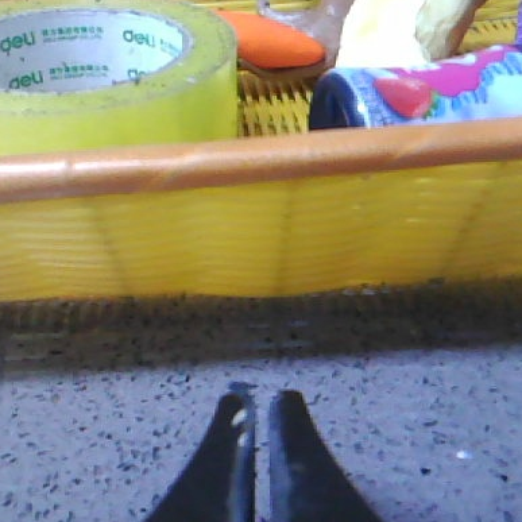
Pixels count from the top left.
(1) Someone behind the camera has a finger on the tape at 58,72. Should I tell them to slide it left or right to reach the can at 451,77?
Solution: right
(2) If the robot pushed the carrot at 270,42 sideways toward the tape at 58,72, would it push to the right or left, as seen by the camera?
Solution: left
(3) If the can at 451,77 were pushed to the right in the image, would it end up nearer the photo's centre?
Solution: no
